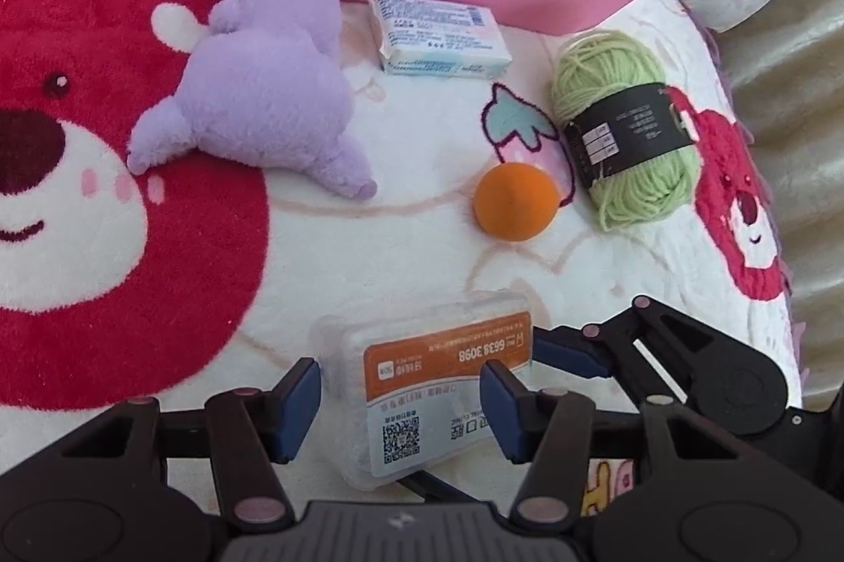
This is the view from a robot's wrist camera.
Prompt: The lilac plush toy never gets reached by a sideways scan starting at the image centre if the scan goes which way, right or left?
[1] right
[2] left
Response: [1] right

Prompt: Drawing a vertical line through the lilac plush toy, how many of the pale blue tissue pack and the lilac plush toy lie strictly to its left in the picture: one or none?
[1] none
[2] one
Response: [1] none

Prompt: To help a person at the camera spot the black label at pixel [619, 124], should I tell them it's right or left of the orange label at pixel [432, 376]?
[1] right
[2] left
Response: [1] right

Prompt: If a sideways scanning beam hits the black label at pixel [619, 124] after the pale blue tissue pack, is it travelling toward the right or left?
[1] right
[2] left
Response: [1] right

